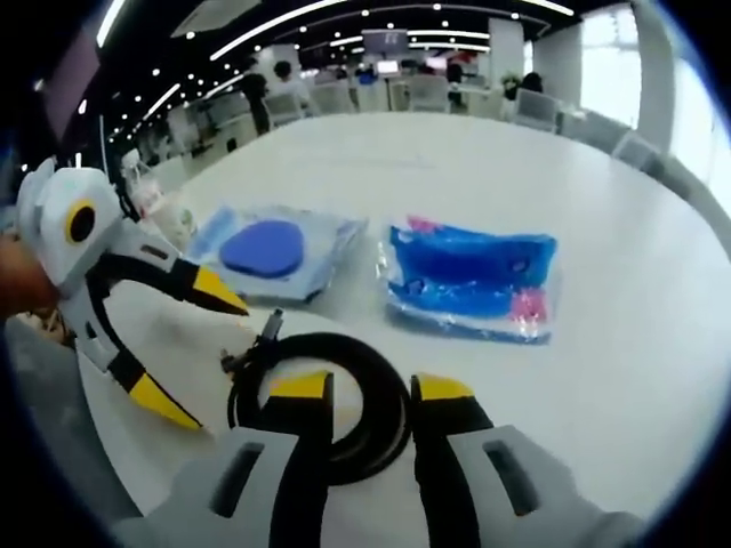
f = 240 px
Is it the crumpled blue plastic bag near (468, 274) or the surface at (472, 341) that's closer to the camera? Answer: surface at (472, 341)
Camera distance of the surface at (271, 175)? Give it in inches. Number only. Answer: 16.8
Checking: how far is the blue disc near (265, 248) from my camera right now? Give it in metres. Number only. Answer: 0.233
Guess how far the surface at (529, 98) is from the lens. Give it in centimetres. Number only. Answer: 147.2
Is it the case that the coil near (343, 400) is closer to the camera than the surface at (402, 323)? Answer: Yes
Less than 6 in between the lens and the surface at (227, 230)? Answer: No
